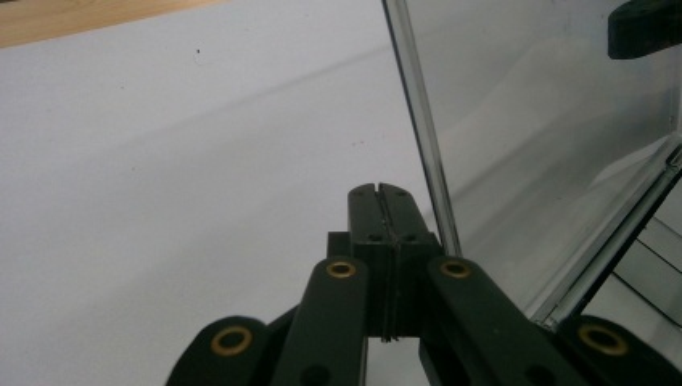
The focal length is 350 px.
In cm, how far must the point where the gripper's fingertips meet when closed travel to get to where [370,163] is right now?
8.9

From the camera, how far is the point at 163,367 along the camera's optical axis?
0.416ft

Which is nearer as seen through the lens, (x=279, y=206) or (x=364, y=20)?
(x=279, y=206)

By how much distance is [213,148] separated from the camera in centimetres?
18.8

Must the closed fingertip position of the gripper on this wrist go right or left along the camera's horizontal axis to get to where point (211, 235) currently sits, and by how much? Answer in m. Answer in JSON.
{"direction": "left", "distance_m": 0.069}

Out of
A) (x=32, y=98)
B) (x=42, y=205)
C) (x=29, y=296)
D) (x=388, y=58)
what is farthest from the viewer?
(x=388, y=58)

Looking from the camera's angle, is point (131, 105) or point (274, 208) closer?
point (274, 208)

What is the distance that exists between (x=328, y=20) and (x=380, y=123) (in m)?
0.12

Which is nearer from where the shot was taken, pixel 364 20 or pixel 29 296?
pixel 29 296

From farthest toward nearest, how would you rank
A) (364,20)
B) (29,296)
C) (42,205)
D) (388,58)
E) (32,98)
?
1. (364,20)
2. (388,58)
3. (32,98)
4. (42,205)
5. (29,296)

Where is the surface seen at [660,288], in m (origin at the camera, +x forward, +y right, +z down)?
(0.175, 0.163, 0.049)

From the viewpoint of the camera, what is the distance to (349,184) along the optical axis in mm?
188

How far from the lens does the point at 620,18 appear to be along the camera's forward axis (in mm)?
171

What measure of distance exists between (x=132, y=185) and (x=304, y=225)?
8.6 cm

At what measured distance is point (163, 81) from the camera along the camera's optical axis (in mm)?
212

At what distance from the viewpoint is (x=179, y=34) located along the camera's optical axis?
241 mm

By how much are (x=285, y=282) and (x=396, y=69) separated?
17.6cm

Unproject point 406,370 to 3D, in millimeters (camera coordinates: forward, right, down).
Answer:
(138, 27, 71)

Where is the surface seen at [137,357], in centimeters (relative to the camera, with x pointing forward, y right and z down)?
(12.7, -7.5, 6.1)

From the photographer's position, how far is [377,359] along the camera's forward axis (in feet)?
0.46

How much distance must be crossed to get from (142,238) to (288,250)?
0.213ft

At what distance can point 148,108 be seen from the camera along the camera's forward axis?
0.649 feet

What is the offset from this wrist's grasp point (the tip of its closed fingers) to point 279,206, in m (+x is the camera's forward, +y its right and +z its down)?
(0.061, -0.041, 0.000)

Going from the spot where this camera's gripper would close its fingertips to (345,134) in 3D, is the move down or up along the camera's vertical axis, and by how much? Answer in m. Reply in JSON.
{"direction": "up", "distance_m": 0.041}

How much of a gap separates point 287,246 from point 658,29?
8.13 inches

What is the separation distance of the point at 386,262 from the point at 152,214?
0.13m

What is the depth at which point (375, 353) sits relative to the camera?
0.14 metres
